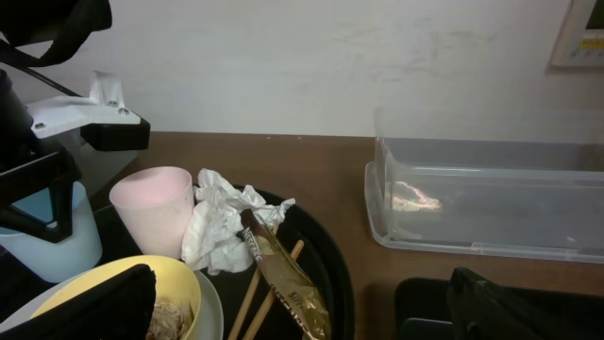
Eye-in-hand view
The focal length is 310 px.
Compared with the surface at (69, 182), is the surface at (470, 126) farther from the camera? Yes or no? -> Yes
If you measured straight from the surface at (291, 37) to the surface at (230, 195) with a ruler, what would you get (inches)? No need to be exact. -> 13
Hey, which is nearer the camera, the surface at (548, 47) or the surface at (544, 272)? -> surface at (544, 272)
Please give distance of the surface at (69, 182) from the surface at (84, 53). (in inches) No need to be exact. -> 21
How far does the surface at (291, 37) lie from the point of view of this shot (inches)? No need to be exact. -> 21
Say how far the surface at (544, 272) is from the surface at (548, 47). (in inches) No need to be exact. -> 15
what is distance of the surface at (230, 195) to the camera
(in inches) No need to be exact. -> 13
